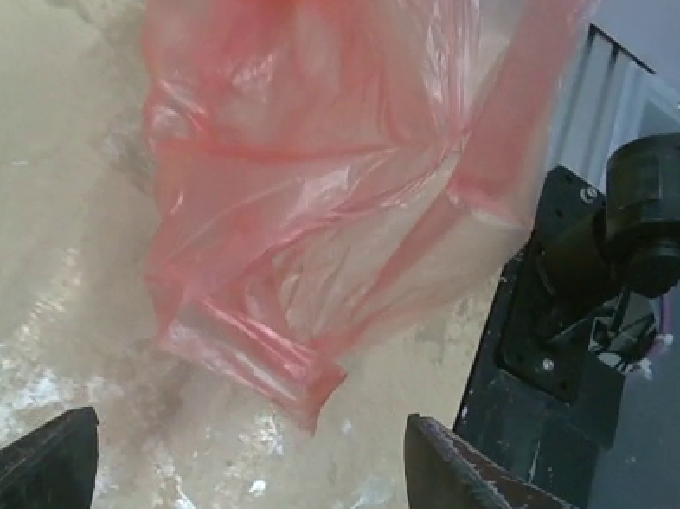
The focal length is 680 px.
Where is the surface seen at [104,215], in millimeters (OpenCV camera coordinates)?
(-143, -24, 403)

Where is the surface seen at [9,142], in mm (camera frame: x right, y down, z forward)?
(-197, -67, 394)

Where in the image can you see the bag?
[362, 122]

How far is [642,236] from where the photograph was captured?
43.1cm

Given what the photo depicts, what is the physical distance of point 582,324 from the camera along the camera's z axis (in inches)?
20.76

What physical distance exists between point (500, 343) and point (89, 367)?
28.7cm

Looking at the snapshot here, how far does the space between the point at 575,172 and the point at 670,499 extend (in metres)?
0.279

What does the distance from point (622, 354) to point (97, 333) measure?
39.7 cm

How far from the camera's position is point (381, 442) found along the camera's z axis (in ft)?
1.404

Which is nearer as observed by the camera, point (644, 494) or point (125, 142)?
point (125, 142)

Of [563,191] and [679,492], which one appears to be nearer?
[679,492]

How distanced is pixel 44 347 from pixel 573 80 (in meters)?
0.535

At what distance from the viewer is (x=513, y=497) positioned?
9.7 centimetres

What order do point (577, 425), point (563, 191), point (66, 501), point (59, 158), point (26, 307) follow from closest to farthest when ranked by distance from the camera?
1. point (66, 501)
2. point (26, 307)
3. point (59, 158)
4. point (577, 425)
5. point (563, 191)

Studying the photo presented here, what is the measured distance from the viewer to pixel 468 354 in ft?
1.603

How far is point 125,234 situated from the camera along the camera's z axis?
40.4 cm

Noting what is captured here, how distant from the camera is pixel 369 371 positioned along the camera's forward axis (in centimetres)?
44.4

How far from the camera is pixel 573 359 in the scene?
20.28 inches
